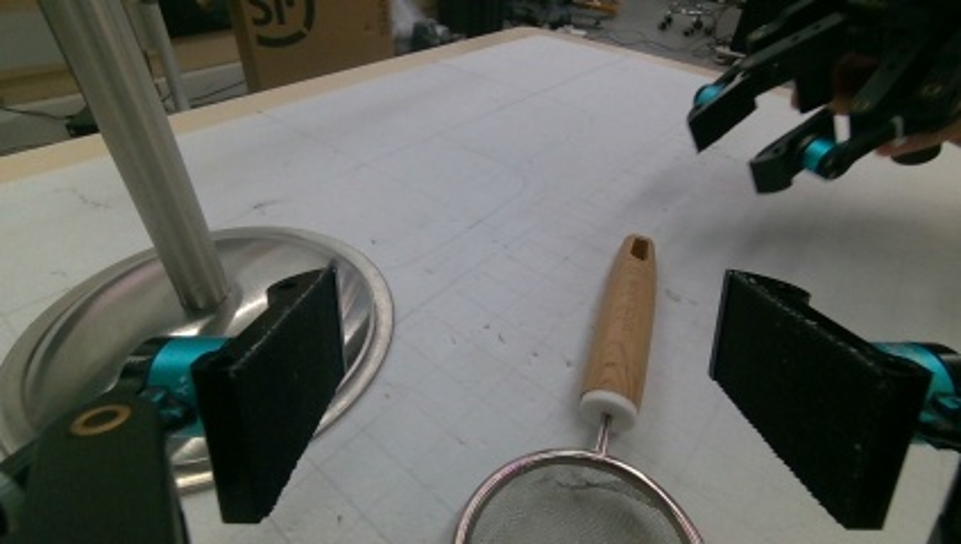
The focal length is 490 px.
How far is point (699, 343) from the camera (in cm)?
22.0
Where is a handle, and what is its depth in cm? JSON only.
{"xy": [613, 391], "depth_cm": 17.1}
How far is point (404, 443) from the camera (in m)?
0.17
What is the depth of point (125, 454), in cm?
5.3
